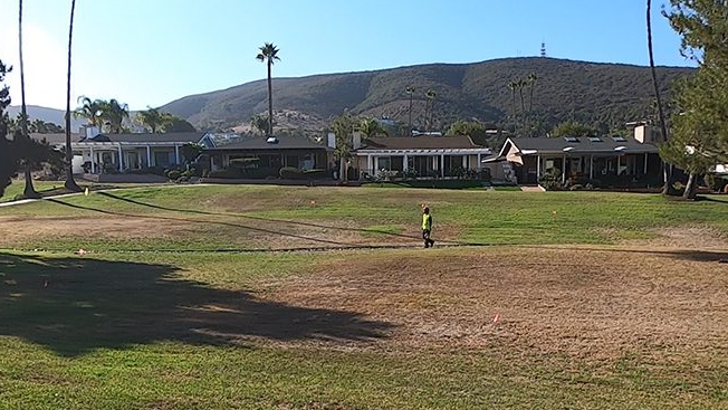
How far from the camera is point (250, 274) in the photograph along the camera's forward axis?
17183 millimetres

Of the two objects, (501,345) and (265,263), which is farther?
(265,263)

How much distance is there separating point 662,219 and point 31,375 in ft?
94.0

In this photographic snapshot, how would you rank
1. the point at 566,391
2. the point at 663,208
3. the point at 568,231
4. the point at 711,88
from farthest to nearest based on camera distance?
1. the point at 663,208
2. the point at 568,231
3. the point at 711,88
4. the point at 566,391

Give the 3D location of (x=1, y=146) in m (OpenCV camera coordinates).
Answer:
(-10.70, -1.71, 20.02)

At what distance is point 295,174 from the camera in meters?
53.3

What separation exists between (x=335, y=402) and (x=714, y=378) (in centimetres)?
470

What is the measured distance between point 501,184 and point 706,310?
37563mm

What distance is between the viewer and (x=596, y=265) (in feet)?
56.9

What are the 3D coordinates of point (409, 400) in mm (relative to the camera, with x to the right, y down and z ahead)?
(465, 2008, 6932)

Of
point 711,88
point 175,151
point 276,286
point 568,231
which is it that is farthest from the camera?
point 175,151

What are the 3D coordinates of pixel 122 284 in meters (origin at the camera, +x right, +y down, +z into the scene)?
(-5.61, 1.84, 15.69)

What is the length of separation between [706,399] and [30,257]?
64.4ft

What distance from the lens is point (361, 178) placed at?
53.9 m

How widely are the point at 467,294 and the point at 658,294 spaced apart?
393 centimetres

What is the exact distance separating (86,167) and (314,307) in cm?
5977

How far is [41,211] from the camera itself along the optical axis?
35942mm

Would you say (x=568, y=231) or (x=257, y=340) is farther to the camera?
(x=568, y=231)

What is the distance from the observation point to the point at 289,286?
15223mm

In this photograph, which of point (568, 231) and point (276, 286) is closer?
point (276, 286)

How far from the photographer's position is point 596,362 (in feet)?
28.7

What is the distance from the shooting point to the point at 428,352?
362 inches

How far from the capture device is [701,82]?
19503 mm
